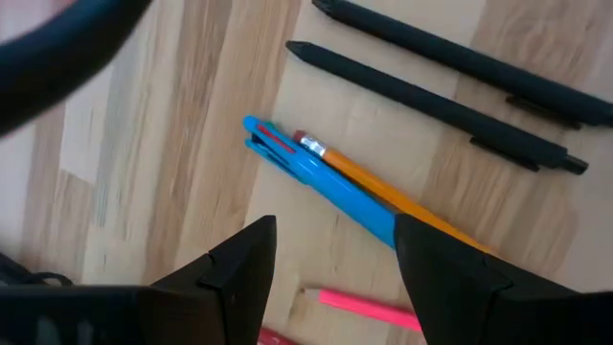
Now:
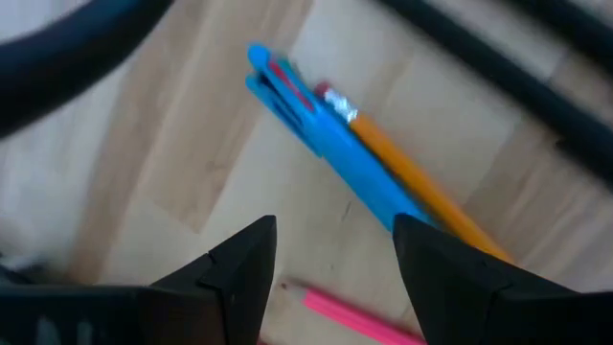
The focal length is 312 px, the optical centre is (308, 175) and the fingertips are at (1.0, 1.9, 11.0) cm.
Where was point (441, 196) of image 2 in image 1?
[400, 198]
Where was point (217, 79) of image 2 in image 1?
[225, 145]
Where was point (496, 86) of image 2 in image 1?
[417, 111]
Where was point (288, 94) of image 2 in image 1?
[275, 146]
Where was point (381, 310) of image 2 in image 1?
[380, 296]
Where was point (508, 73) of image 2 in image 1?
[423, 99]
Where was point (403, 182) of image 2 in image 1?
[370, 192]
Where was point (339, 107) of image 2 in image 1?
[313, 147]
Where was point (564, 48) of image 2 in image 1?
[457, 76]
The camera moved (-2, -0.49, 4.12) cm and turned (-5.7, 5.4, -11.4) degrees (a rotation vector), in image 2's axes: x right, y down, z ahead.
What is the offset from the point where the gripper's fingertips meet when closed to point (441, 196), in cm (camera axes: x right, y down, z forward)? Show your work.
Same point in image 1: (400, 198)
Lens distortion: small
Without the rotation = (400, 198) rotated by (5.7, -5.4, 11.4) degrees = (366, 181)
Shift in x = 366 - 441 = -75 px
Pixels from centre = 366 - 308 = 58 px
Depth = (focal length * move right - pixels from centre * move ahead) / shift = (312 * (-2) - 58 * 4.12) / (-75) = (-624 - 238.96) / (-75) = -862.96 / (-75) = 11.5 cm
Right of the camera = (x - centre x) * depth / focal length = (441 - 308) * 11.5 / 312 = 4.9 cm
Down from the camera = (y - centre y) * depth / focal length = (196 - 175) * 11.5 / 312 = 0.8 cm
Offset = (right, down, depth) - fingertips = (4.9, 0.8, 11.5) - (1.0, 1.9, 11.0) = (3.9, -1.1, 0.5) cm
Is that point where the fingertips would close? maybe
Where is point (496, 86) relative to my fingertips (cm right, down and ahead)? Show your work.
Same point in image 1: (417, 111)
Lens distortion: small
Without the rotation = (417, 111) rotated by (5.7, -5.4, 11.4) degrees = (400, 101)
Shift in x = 400 - 496 = -96 px
Pixels from centre = 400 - 308 = 92 px
Depth = (focal length * move right - pixels from centre * move ahead) / shift = (312 * (-2) - 92 * 4.12) / (-96) = (-624 - 379.04) / (-96) = -1003.04 / (-96) = 10.4 cm
Right of the camera = (x - centre x) * depth / focal length = (496 - 308) * 10.4 / 312 = 6.3 cm
Down from the camera = (y - centre y) * depth / focal length = (86 - 175) * 10.4 / 312 = -3.0 cm
Offset = (right, down, depth) - fingertips = (6.3, -3.0, 10.4) - (1.0, 1.9, 11.0) = (5.3, -4.9, -0.6) cm
Is that point where the fingertips would close? no
